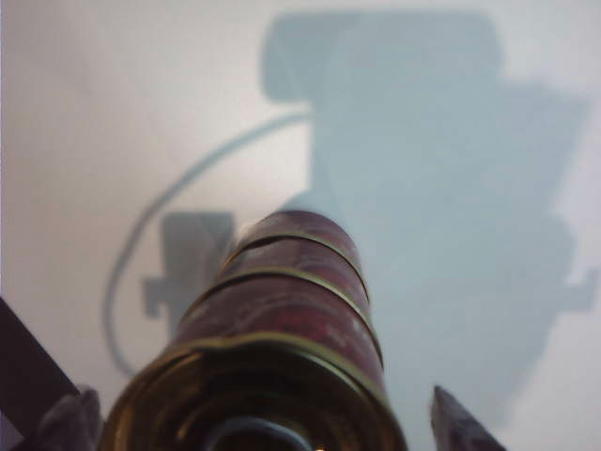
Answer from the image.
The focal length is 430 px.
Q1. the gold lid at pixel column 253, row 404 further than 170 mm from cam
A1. No.

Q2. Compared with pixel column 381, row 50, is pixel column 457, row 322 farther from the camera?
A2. Yes.

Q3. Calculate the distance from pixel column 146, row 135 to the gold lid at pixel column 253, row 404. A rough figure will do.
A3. 126 mm.

